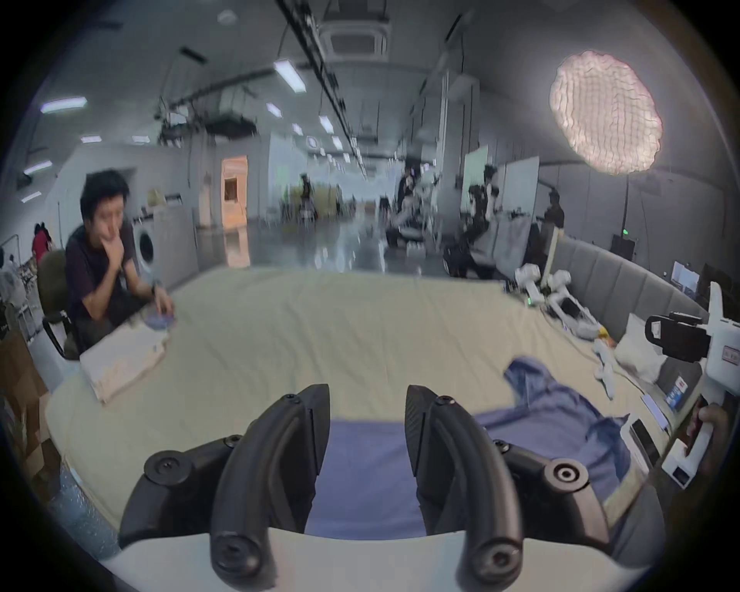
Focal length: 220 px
[INFO] farther target (the spot at (506, 237), the spot at (470, 137)): spot at (470, 137)
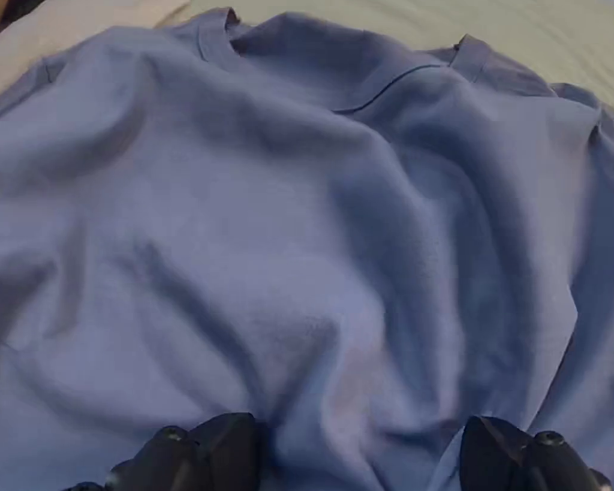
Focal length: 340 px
[INFO] farther target (the spot at (334, 211), the spot at (476, 19)): spot at (476, 19)
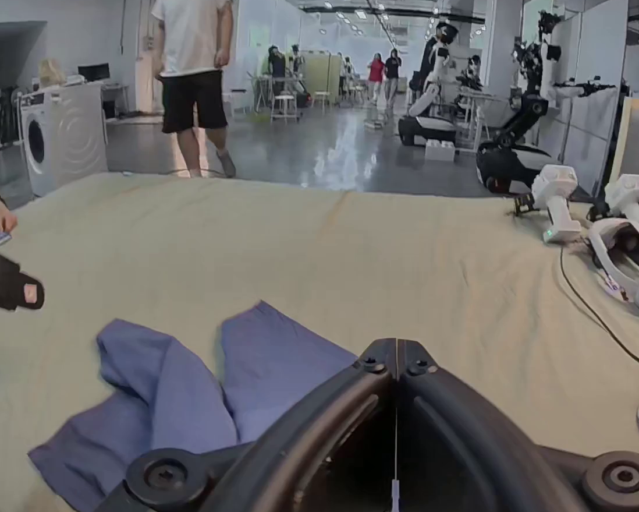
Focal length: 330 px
[INFO] farther target (the spot at (281, 115), the spot at (582, 90)): spot at (281, 115)
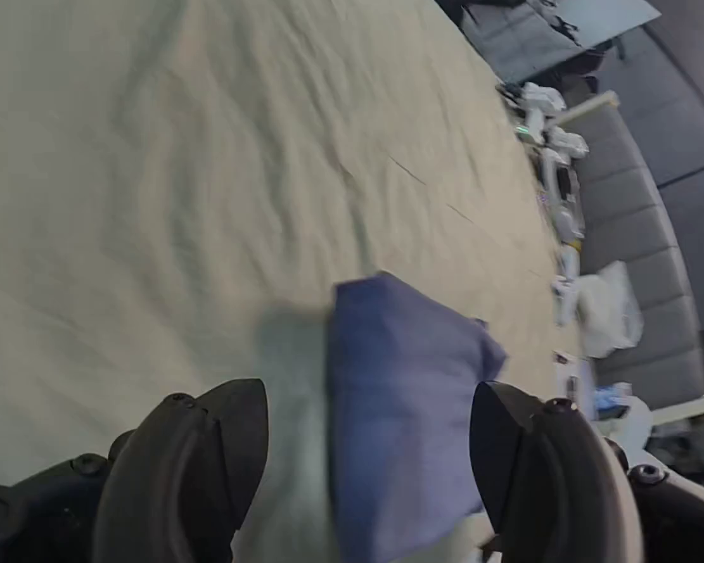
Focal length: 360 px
[INFO] farther target (the spot at (374, 267), the spot at (83, 218)): spot at (374, 267)
